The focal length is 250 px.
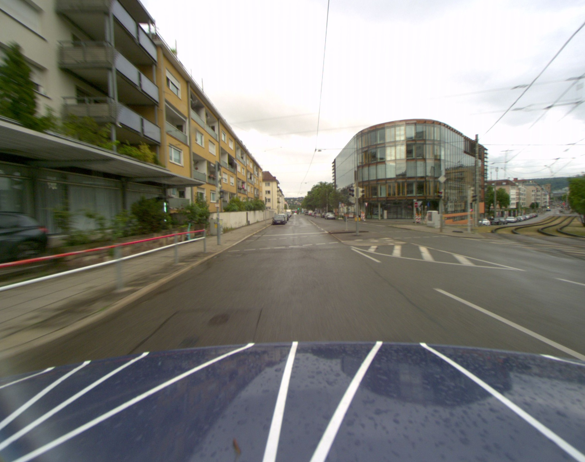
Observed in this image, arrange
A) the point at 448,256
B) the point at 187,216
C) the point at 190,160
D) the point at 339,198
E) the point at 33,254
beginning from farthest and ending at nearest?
the point at 339,198
the point at 190,160
the point at 187,216
the point at 448,256
the point at 33,254

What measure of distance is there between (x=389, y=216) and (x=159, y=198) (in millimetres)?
38776

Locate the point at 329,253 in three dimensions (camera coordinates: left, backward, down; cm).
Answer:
(-149, -991, 90)

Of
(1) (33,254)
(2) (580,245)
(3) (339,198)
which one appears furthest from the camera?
(3) (339,198)

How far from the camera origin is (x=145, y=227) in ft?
32.5

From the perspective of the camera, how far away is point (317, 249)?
1118 centimetres

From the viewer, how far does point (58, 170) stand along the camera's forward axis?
27.8 feet

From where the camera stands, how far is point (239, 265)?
28.1ft

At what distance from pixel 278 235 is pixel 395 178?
104ft

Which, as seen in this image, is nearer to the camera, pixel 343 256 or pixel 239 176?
pixel 343 256

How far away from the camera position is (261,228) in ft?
84.3

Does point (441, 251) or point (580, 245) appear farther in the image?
point (580, 245)

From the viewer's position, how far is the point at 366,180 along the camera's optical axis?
1939 inches

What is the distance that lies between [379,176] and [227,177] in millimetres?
26195

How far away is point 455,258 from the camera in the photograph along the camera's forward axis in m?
8.18

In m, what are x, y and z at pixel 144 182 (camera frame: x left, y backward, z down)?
(7.67, -12.94, -2.56)

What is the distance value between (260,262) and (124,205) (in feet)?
29.7

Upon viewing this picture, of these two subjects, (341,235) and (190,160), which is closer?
(341,235)

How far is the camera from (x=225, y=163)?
33791 mm

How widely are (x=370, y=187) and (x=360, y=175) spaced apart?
8560 mm

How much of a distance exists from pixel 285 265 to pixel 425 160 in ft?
138

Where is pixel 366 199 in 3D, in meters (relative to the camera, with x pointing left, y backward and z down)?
(-14.02, -46.78, -6.06)

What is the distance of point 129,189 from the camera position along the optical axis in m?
14.1
